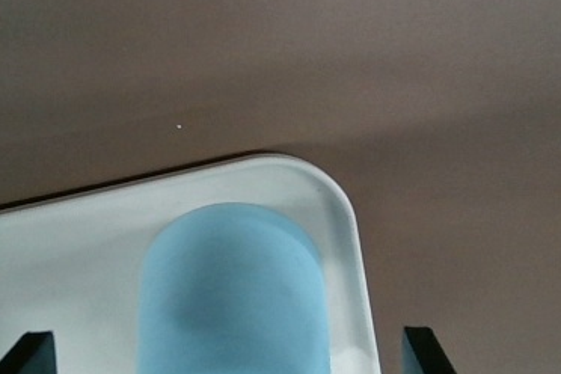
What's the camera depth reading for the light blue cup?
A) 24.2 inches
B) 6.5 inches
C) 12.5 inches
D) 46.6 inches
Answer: B
